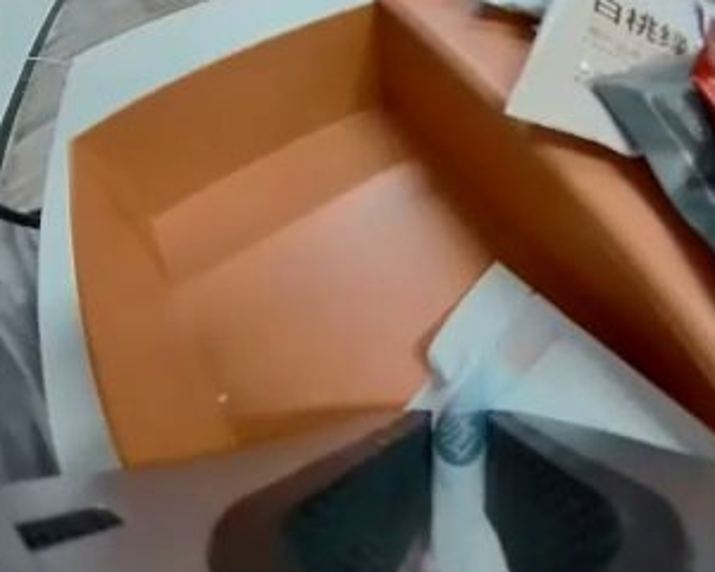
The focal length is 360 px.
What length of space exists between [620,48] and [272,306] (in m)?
0.145

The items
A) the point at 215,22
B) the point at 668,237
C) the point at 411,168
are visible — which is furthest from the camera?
the point at 215,22

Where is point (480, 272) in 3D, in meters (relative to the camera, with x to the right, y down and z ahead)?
(0.045, -0.004, 0.128)

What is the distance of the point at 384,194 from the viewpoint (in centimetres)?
14.7

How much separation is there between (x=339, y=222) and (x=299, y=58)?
7.1 centimetres

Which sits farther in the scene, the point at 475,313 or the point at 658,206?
the point at 475,313

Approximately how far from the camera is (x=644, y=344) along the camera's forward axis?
3.04 inches

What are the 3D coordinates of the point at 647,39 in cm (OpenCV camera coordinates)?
(8.1, -7.2, 6.7)

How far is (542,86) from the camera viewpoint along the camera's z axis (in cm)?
7.4

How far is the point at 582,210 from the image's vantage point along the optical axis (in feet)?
0.248

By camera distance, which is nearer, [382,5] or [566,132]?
[566,132]

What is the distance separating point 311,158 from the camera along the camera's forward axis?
0.162 metres

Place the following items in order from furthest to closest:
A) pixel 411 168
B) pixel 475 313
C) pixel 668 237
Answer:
pixel 411 168, pixel 475 313, pixel 668 237

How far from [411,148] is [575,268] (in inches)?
3.65

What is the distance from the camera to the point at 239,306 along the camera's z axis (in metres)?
0.142

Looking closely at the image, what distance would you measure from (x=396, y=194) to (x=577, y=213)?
81 mm

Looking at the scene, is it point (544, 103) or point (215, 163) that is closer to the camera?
point (544, 103)

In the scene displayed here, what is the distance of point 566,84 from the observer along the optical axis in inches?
2.87

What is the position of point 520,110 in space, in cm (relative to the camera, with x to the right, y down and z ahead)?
(3.8, -4.3, 7.4)

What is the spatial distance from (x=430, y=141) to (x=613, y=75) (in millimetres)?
87

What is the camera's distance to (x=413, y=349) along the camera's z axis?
125 millimetres

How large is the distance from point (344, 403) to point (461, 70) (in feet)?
0.376

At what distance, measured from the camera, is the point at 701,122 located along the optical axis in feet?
0.190
